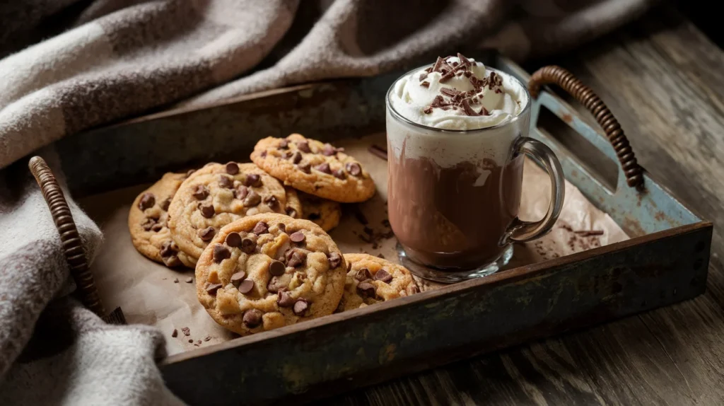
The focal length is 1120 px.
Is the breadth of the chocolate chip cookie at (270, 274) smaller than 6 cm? no
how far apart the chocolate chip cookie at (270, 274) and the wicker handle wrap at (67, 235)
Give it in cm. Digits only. 11.9
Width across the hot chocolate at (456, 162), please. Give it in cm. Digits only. 9.9
